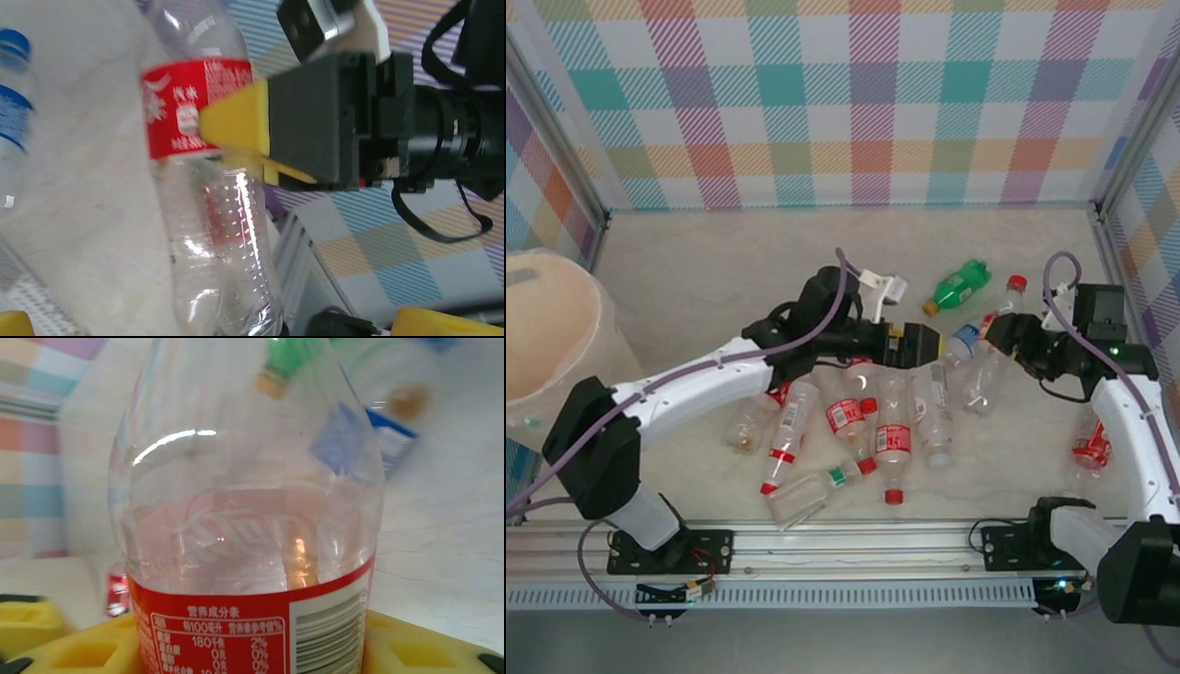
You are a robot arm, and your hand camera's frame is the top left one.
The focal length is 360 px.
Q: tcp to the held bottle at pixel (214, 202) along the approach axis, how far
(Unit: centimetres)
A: Estimated 9.8 cm.
